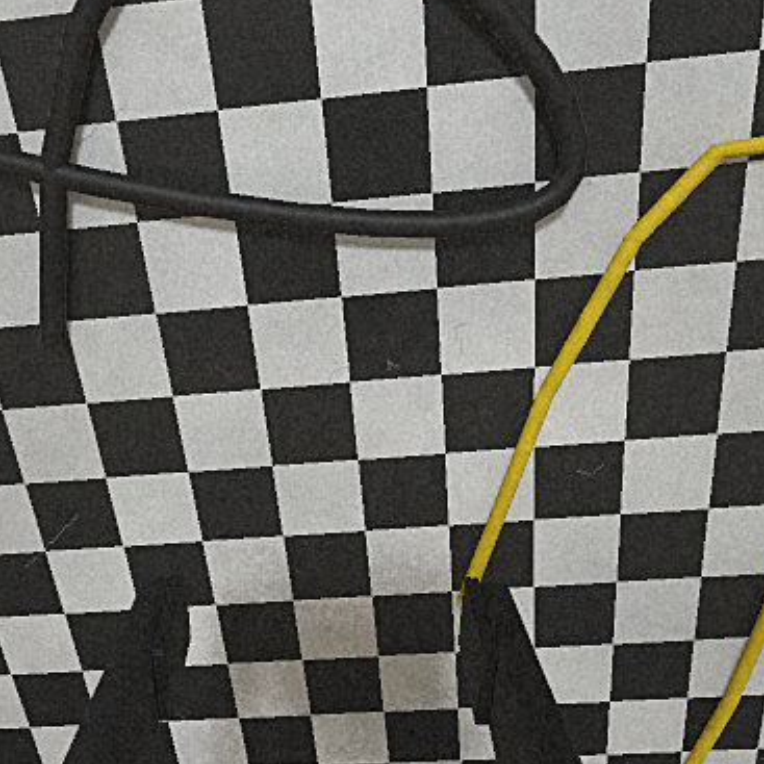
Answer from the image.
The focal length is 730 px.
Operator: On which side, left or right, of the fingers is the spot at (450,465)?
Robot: right
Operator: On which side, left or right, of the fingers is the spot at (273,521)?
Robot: left
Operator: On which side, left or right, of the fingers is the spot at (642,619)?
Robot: right
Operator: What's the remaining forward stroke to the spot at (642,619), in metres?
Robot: 0.050
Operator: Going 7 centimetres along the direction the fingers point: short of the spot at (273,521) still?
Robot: no
